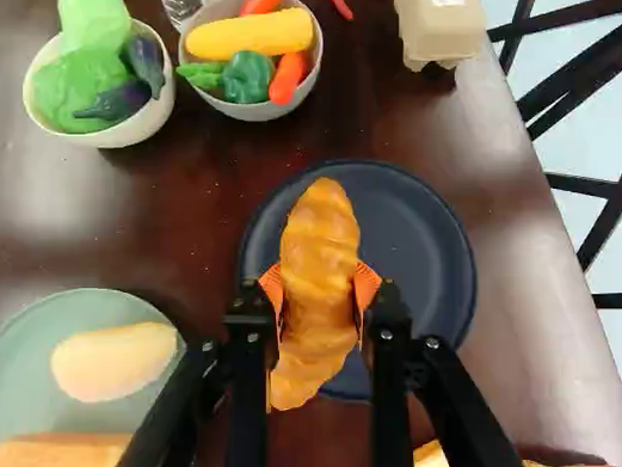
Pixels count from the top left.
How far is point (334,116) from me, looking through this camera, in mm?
Roughly 369 mm.
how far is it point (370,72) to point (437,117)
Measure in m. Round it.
Roughly 0.11 m in a straight line.
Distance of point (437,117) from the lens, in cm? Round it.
The camera is 36 cm from point (437,117).
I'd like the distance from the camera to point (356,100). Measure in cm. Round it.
37 cm or so.
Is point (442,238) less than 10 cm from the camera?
no
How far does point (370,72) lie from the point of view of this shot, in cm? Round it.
Maybe 38 cm.
